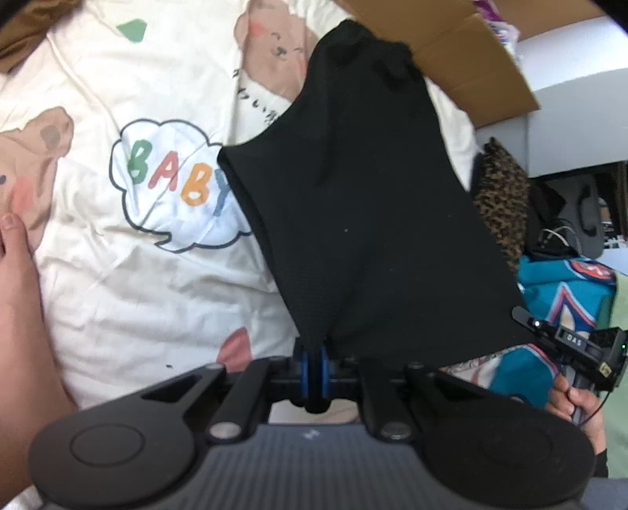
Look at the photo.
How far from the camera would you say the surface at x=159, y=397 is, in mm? Approximately 69 millimeters.
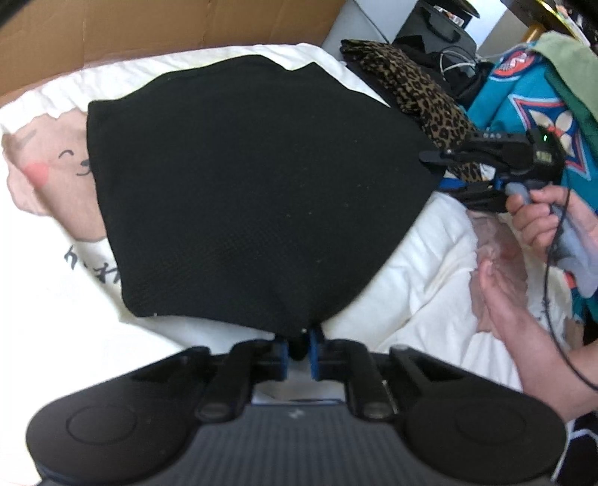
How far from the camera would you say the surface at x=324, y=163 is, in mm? Approximately 205 millimeters.
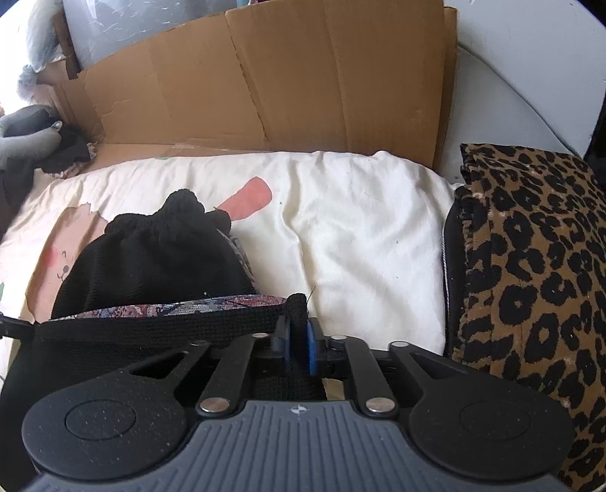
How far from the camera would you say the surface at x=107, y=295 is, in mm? Approximately 179 millimeters.
